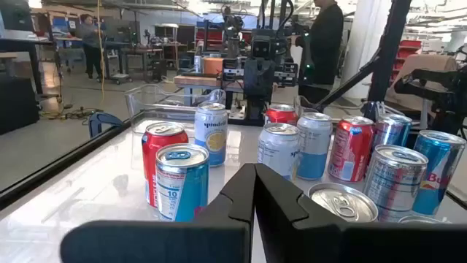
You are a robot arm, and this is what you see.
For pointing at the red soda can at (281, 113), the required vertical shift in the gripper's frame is down.
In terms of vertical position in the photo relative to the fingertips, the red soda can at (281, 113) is further up.
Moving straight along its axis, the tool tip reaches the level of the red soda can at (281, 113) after 37.0 cm.
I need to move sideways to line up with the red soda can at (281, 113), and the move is 8.2 cm to the right.
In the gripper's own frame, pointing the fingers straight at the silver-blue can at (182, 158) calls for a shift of 6.2 cm to the left and 4.7 cm down.
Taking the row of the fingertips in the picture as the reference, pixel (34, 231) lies below it.
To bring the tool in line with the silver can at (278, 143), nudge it right.
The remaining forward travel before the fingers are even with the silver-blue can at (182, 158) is 11.3 cm.
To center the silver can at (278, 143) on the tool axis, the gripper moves 5.3 cm to the right and 7.8 cm down.
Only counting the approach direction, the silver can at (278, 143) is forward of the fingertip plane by 22.8 cm.
